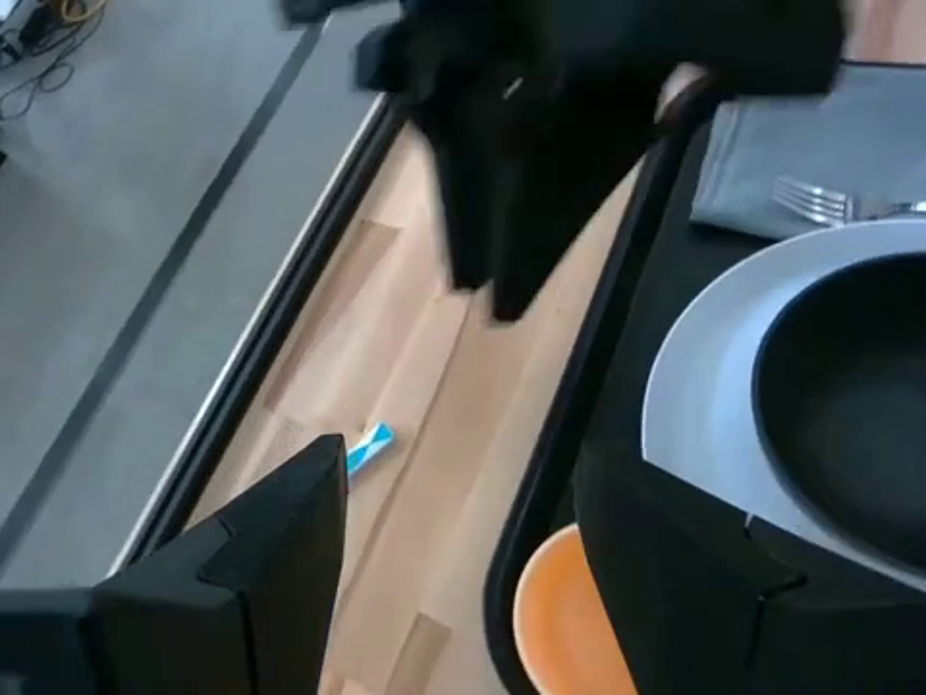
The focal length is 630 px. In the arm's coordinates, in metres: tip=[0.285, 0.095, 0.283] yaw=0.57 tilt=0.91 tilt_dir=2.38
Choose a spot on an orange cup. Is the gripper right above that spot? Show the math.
Orange cup: pixel (564, 630)
Where the gripper would land: (564, 614)
Error right in the image ≈ -0.001 m
Error up in the image ≈ -0.007 m
Image right, in the arm's axes = (cos(yaw), sin(yaw)) = (cos(0.57), sin(0.57)) = (0.842, 0.540)
Image up, in the arm's axes = (-sin(yaw), cos(yaw)) = (-0.540, 0.842)
Move = error right × image right + error up × image up = -0.001 × (0.842, 0.540) + (-0.007) × (-0.540, 0.842) = (0.003, -0.006) m
Target = tip + move = (0.285, 0.095) + (0.003, -0.006) = (0.288, 0.089) m
Length of the move = √(0.003² + (-0.006)²) = 0.007 m
Lined up (within 0.02 m)? 0.007 < 0.02, so yes
